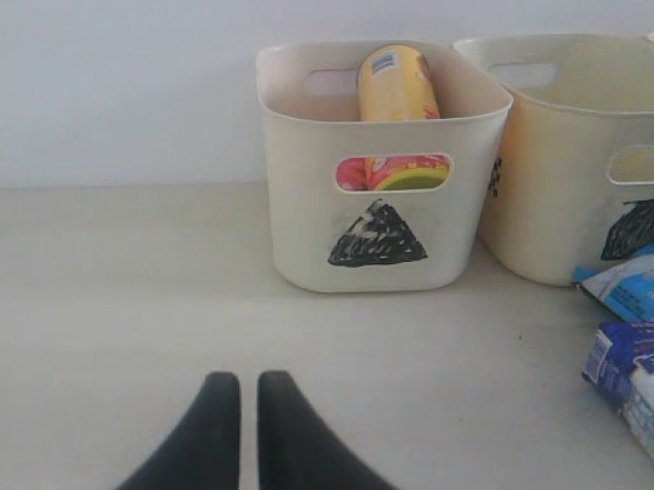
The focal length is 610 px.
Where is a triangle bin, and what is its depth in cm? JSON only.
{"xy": [303, 187], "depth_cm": 43.8}
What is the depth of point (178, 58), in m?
0.62
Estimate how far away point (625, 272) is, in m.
0.44
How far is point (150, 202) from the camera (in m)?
0.66
